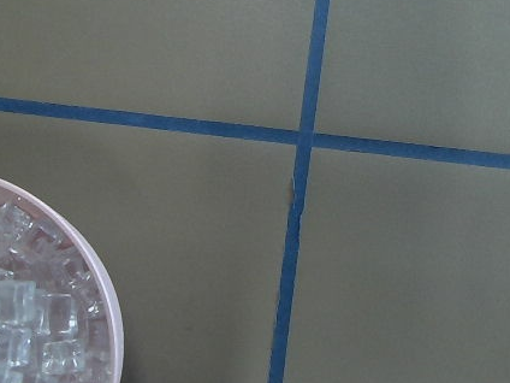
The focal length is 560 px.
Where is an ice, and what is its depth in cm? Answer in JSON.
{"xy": [61, 355], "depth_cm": 33.0}
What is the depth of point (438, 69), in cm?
39.2
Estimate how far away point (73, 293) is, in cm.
33.6
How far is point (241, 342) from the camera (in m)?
0.378
